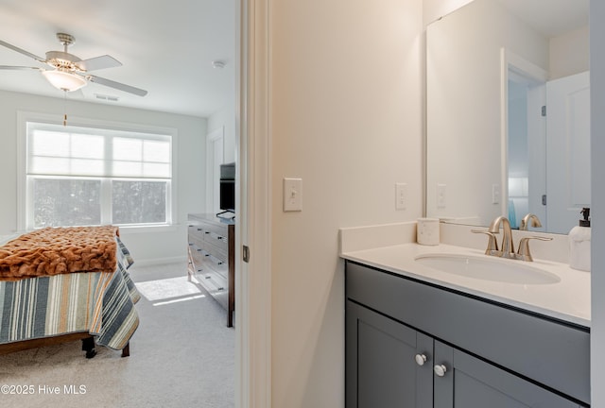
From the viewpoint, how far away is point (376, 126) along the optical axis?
140cm

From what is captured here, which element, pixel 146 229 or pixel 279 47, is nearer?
pixel 279 47

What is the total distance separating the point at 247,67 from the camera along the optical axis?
1.02m

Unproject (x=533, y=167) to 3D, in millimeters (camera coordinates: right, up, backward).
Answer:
(947, 149, -1233)

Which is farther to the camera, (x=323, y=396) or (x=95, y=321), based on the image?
(x=95, y=321)

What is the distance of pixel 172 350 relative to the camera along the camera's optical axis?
2.21 m

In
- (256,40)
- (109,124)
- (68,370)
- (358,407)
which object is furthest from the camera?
(109,124)

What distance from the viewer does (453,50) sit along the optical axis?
1517 mm

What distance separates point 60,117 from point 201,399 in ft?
14.1

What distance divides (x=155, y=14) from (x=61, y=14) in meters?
0.69

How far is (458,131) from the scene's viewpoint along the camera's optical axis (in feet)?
5.06

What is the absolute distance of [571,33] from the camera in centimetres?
111

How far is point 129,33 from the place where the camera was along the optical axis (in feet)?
8.21

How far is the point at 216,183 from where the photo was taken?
195 inches

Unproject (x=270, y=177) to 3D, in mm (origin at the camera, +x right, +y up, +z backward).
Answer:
(-112, 95, -1061)

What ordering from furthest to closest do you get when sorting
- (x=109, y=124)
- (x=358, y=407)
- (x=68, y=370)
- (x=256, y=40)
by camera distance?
(x=109, y=124), (x=68, y=370), (x=358, y=407), (x=256, y=40)

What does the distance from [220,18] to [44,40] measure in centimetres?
164

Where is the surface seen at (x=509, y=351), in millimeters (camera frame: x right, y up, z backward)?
(535, -382, -776)

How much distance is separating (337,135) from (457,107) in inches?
28.5

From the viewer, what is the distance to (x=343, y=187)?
1.29 meters

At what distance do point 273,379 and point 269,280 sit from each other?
1.21ft

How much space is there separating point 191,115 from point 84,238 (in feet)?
10.1
